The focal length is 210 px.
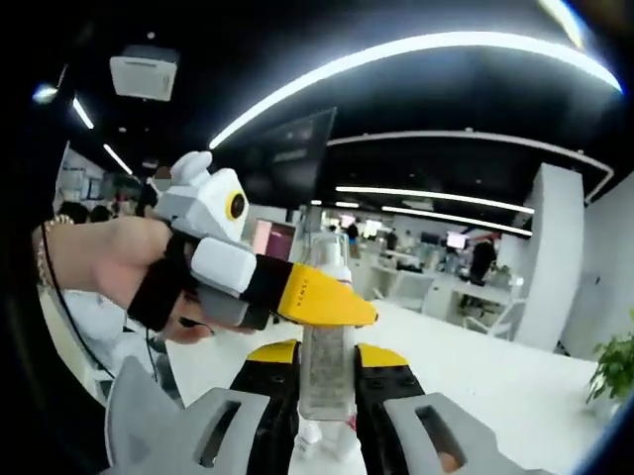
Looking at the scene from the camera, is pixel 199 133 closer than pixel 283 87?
No

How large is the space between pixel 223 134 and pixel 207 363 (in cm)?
389.6

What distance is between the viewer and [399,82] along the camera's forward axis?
1787mm

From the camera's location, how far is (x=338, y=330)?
0.334 feet

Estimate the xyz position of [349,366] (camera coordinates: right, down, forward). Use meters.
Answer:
(0.010, 0.060, 0.092)

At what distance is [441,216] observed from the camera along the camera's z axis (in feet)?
17.003

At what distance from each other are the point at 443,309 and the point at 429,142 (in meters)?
2.576

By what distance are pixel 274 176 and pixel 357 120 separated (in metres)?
2.760

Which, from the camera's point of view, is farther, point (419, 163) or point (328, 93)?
point (419, 163)

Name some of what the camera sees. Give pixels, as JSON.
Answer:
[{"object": "clear skincare bottle", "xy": [325, 381]}]

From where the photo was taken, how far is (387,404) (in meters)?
0.054

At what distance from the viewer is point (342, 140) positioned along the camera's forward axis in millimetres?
3422

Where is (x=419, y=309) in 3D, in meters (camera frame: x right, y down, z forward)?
(0.963, 0.670, 2.017)

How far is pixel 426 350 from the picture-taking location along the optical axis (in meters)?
0.676

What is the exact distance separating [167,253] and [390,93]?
2.854m

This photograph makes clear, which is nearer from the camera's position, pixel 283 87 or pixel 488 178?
pixel 283 87

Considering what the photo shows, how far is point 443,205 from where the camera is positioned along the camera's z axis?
5076mm

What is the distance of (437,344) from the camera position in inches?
28.51
